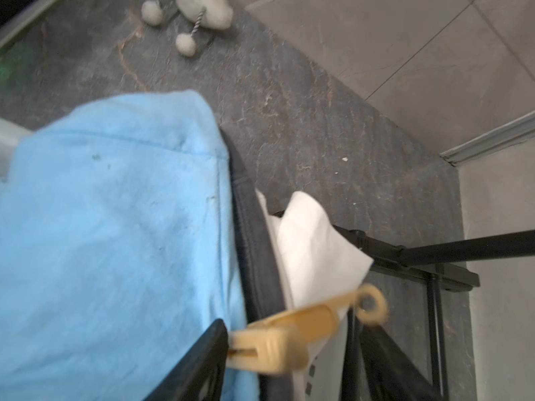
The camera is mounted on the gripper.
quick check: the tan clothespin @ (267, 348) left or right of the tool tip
Left

